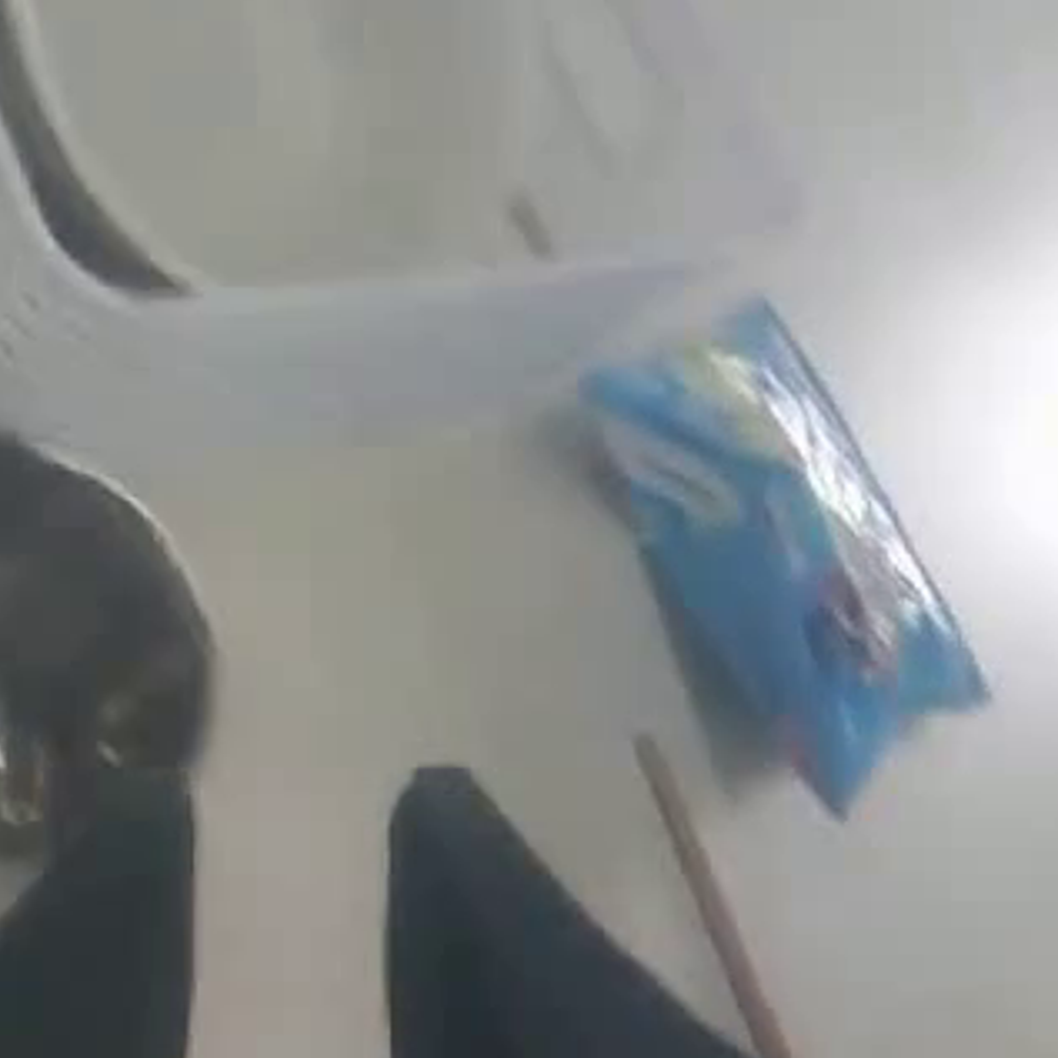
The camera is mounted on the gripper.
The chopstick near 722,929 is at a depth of 40.6 cm.
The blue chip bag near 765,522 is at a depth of 41.8 cm.
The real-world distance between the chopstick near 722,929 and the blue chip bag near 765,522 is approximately 10.2 cm.
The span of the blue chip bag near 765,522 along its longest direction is 11.6 cm.
